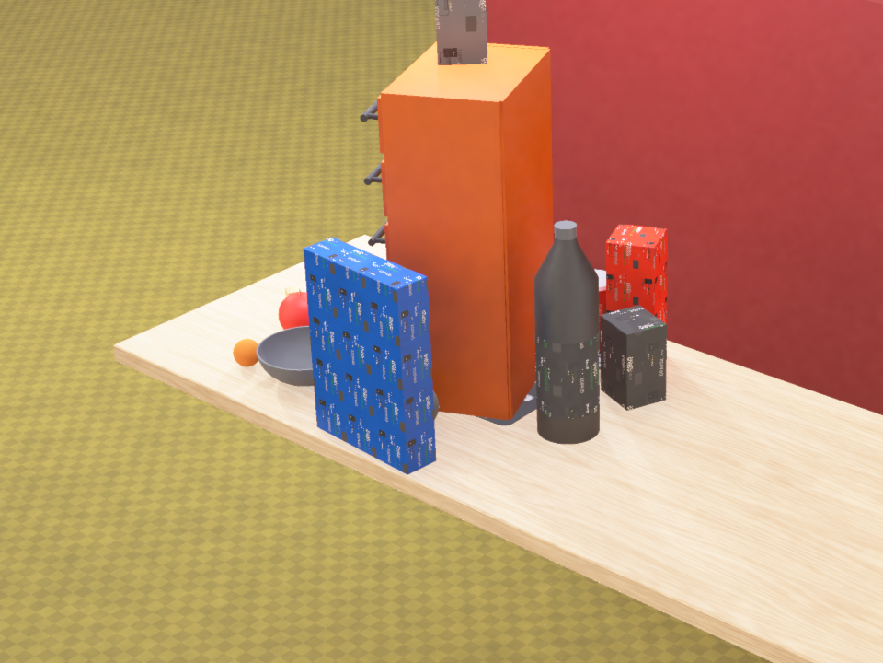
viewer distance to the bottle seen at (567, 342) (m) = 2.6
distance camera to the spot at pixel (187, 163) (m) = 5.6
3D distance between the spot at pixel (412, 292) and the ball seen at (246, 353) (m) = 0.5
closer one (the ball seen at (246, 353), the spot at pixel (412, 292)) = spot at pixel (412, 292)
